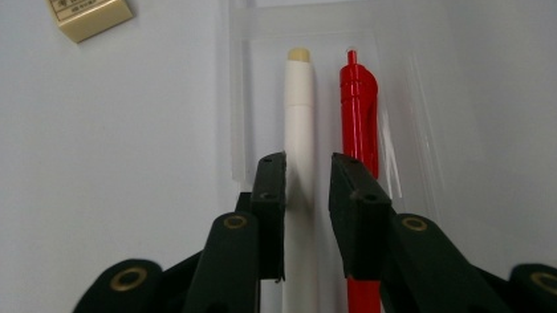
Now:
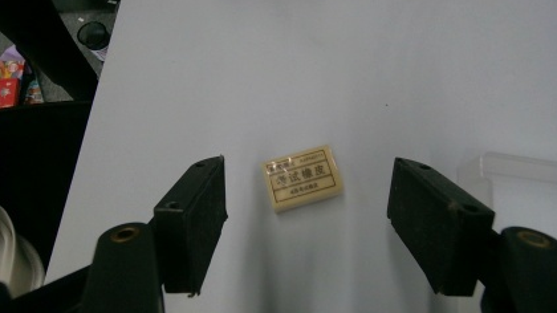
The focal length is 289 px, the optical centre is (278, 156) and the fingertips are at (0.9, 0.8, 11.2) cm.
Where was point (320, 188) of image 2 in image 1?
[98, 3]
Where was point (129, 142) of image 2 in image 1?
out of view
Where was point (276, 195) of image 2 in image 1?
[58, 15]
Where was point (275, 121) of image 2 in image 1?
out of view
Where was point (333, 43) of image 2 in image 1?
out of view
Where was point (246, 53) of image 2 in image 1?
out of view
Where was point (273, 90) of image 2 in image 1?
out of view
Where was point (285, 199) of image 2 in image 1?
[68, 17]
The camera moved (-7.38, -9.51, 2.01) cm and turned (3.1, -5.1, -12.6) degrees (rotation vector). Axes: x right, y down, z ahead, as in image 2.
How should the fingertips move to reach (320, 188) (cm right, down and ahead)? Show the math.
In image 1: (98, 3)
Lens distortion: small
Without the rotation = (98, 3) rotated by (-3.1, 5.1, 12.6) degrees = (169, -2)
Shift in y = -2 - 188 = -190 px
Pixels from centre = -2 - 156 = -158 px
Depth = (focal length * move down - pixels from centre * move ahead) / shift = (289 * (-9.51) - (-158) * 2.01) / (-190) = (-2748.39 - (-317.58)) / (-190) = -2430.81 / (-190) = 12.8 cm
Right of the camera = (x - centre x) * depth / focal length = (320 - 278) * 12.8 / 289 = 1.9 cm
Down from the camera = (y - centre y) * depth / focal length = (188 - 156) * 12.8 / 289 = 1.4 cm
From the fingertips = (right, down, depth) - fingertips = (1.9, 1.4, 12.8) - (0.9, 0.8, 11.2) = (1.0, 0.6, 1.6) cm
Would closing now pinch that exact spot? maybe
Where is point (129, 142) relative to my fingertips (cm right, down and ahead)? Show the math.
In image 1: out of view, so can't triangulate
Depth ~ 15.1 cm
Right of the camera = (x - centre x) * depth / focal length = (129 - 278) * 15.1 / 289 = -7.8 cm
Down from the camera = (y - centre y) * depth / focal length = (142 - 156) * 15.1 / 289 = -0.7 cm
From the fingertips = (right, down, depth) - fingertips = (-7.8, -0.7, 15.1) - (0.9, 0.8, 11.2) = (-8.7, -1.5, 3.9) cm
Would closing now pinch that exact spot? no
